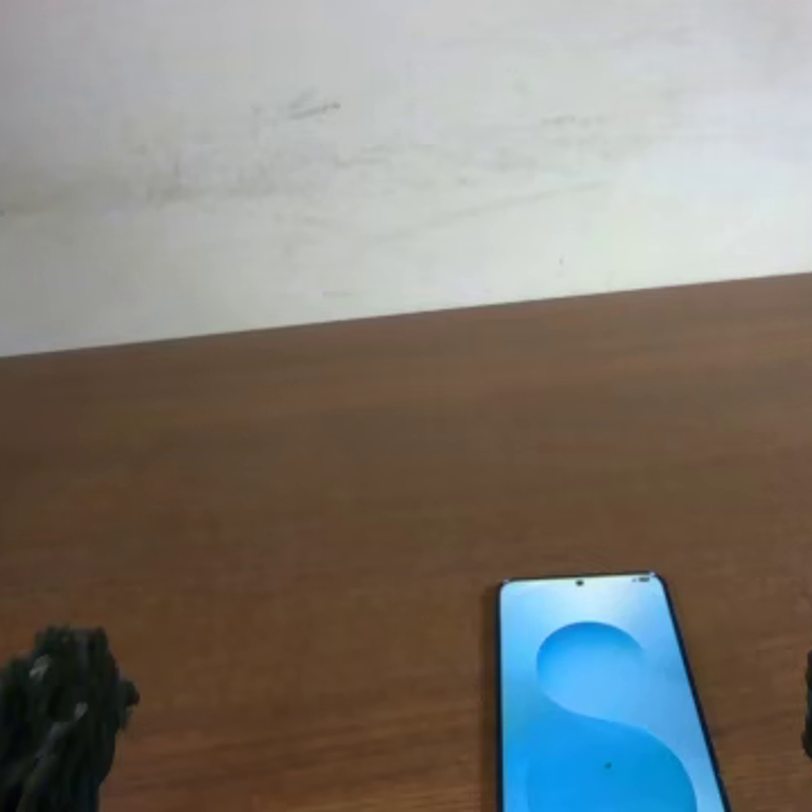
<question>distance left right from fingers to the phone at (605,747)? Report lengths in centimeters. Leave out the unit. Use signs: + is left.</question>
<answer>-4.9</answer>
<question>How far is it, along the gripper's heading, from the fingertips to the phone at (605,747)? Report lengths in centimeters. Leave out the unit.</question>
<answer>10.9</answer>
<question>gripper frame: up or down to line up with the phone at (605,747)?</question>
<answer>down</answer>
